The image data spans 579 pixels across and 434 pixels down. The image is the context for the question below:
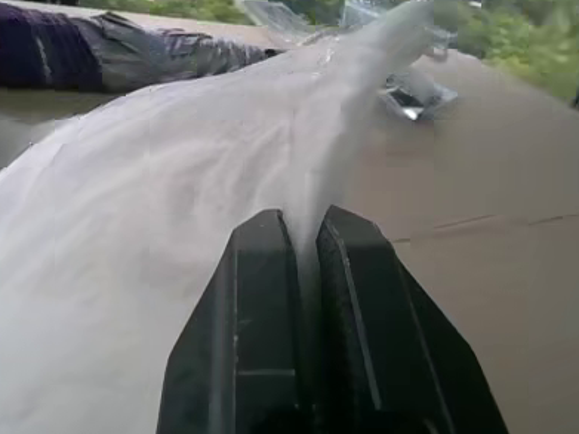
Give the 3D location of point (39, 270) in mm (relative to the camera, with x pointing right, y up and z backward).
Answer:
(-56, -12, -127)

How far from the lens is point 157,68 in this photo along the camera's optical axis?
34.9 cm

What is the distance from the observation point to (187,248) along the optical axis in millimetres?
117

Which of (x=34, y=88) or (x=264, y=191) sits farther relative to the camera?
(x=34, y=88)

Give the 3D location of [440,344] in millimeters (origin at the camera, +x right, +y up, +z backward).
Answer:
(17, -14, -67)

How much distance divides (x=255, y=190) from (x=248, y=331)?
0.186 feet

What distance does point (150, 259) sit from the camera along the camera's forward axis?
11.7 cm

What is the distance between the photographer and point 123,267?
117 mm

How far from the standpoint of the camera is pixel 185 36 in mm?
364

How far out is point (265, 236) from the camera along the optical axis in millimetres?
82

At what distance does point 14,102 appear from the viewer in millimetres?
307

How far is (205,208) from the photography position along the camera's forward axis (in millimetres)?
125

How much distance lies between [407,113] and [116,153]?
35.7 centimetres

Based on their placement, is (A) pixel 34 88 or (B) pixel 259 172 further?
(A) pixel 34 88

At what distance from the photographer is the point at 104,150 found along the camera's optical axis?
161mm

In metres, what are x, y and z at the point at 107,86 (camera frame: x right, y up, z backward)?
(-0.108, 0.078, -0.339)

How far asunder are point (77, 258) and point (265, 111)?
0.057m

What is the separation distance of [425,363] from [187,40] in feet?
1.092

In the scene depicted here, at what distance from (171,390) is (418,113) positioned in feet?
1.455

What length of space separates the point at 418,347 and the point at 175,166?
90mm
